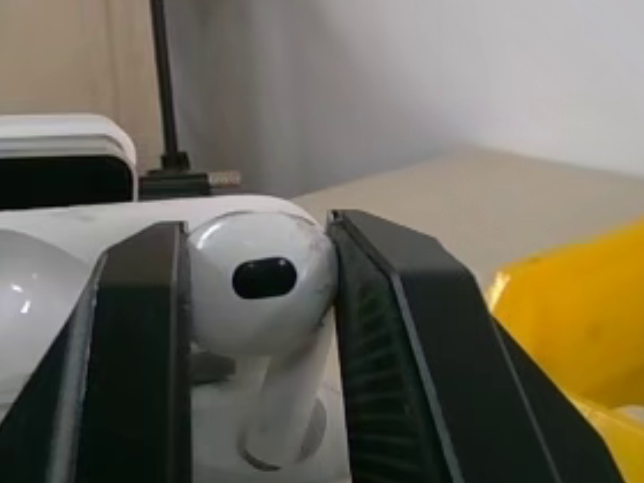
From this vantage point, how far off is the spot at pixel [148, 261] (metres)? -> 0.082
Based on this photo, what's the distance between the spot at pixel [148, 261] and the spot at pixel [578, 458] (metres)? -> 0.039
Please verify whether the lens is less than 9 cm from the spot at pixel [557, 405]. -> yes
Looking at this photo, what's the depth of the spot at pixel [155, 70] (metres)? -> 1.073
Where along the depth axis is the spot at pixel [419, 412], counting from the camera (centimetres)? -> 6.8
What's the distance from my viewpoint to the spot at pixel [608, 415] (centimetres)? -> 39.9
